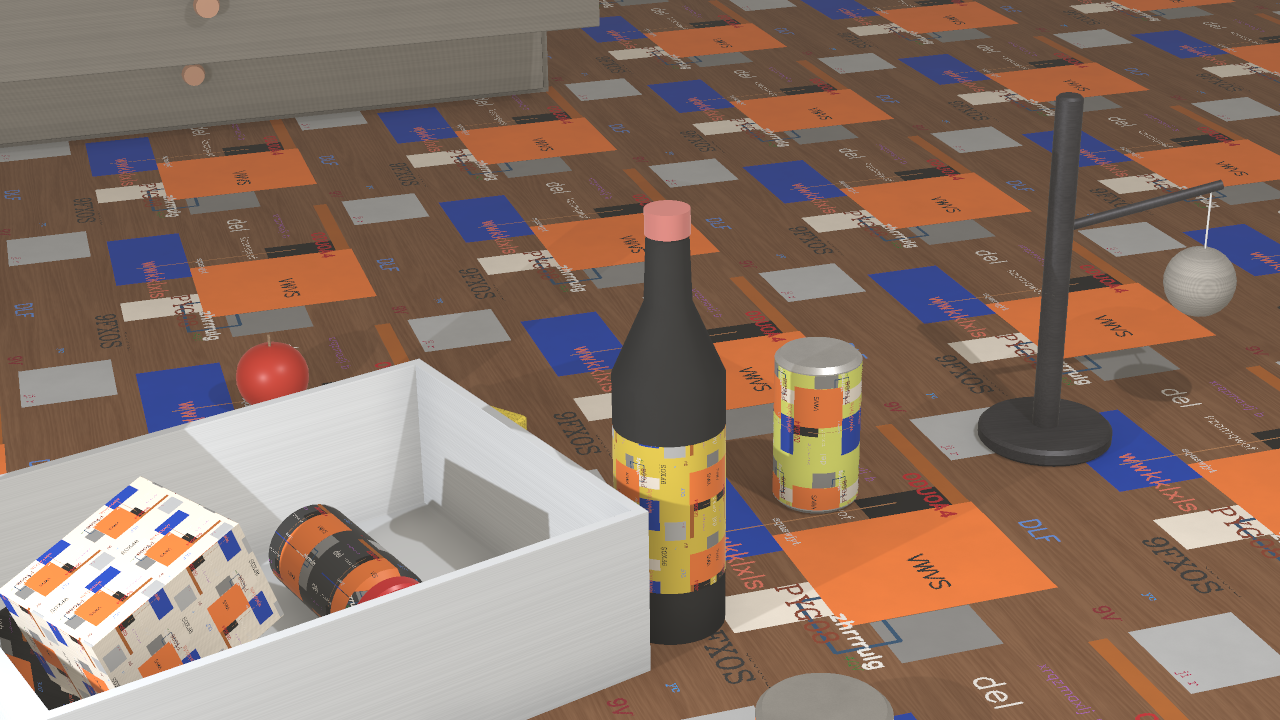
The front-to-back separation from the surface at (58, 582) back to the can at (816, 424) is 0.33 m.
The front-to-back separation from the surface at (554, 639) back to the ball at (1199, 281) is 0.30 m.
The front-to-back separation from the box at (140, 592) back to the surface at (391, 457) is 0.38 m.
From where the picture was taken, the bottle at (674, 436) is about 1.30 m away.
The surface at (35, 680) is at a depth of 1.27 m.
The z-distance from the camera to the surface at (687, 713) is 1.29 m.
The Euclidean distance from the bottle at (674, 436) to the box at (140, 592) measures 0.35 m.
